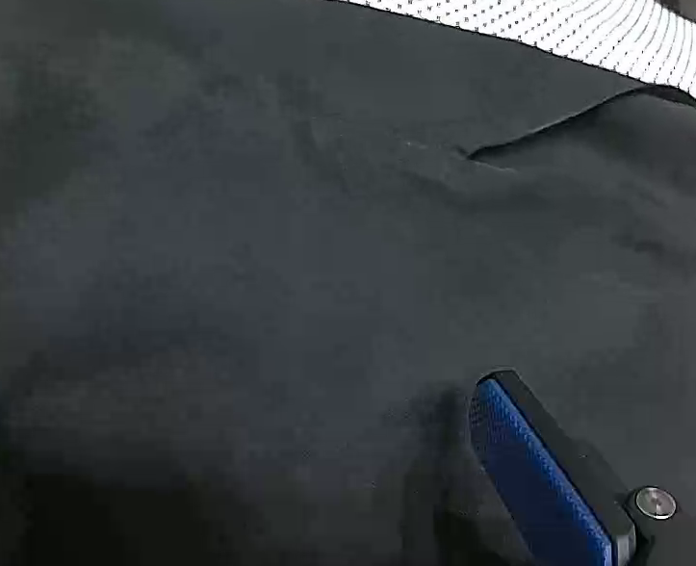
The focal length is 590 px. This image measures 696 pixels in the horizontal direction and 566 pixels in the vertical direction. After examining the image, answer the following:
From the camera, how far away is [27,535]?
3.40 inches

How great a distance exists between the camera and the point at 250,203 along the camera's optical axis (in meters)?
0.136

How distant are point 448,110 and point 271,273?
8.1 centimetres

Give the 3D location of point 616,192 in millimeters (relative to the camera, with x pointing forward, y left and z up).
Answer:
(175, -87, 26)

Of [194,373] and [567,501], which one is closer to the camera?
[567,501]

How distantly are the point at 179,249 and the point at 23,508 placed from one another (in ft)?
0.207

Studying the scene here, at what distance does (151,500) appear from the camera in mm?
97

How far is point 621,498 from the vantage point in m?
0.076

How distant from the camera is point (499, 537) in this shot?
0.112 metres

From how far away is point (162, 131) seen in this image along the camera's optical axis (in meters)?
0.139

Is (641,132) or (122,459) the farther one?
(641,132)

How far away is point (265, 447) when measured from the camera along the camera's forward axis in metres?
0.109

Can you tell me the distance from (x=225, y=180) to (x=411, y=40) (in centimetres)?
8.9

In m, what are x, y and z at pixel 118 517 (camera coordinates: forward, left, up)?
(0.094, 0.038, -0.042)

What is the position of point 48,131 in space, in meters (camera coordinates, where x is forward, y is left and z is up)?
(0.129, 0.073, 0.037)

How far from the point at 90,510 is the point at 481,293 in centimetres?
9.8

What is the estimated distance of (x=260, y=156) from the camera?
14.4 centimetres

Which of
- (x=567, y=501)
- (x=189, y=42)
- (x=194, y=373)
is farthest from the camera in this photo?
(x=189, y=42)

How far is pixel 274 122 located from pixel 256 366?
67 mm

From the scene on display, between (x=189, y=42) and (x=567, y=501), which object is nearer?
(x=567, y=501)

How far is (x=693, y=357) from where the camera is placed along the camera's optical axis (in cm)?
15.5

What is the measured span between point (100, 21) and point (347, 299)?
108 millimetres

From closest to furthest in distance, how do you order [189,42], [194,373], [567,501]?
1. [567,501]
2. [194,373]
3. [189,42]
